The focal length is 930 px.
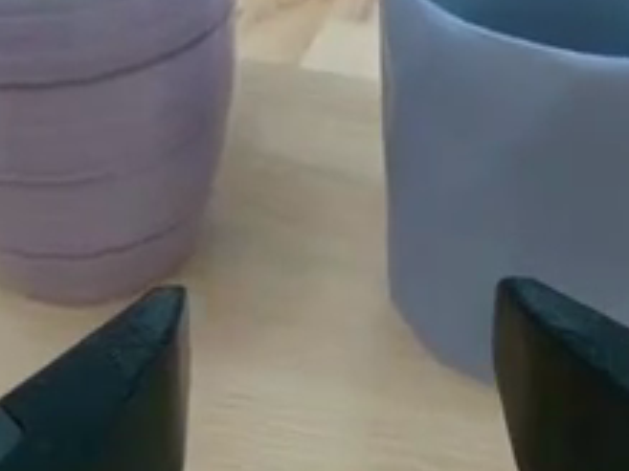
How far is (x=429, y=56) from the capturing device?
0.181 metres

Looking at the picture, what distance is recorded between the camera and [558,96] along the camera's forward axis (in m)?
0.169

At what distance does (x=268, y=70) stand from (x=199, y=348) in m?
0.139

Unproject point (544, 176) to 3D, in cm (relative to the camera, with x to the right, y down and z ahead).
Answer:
(4.4, -1.2, 18.3)

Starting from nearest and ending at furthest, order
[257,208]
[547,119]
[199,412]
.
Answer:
[547,119]
[199,412]
[257,208]

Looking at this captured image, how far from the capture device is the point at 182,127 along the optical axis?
0.714ft

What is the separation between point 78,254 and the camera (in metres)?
0.232

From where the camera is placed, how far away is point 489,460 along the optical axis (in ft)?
0.737

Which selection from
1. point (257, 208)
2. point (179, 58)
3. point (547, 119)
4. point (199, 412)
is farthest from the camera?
point (257, 208)

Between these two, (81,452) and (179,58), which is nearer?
(81,452)

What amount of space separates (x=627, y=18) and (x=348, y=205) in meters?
0.099

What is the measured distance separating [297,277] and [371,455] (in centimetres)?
6.2

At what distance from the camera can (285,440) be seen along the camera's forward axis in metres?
0.227

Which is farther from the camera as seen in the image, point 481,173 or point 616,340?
point 481,173

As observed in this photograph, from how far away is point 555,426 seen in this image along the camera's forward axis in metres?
0.092

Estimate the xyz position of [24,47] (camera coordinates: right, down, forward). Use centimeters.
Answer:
(-5.9, -3.8, 18.2)

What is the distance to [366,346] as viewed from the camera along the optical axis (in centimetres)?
24.9

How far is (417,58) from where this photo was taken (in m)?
0.184

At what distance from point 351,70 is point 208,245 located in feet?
0.606

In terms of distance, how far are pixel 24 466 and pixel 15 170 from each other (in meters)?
0.153

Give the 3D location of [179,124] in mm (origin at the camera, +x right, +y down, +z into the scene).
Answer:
(-32, -26, 216)

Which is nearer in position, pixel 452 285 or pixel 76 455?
pixel 76 455
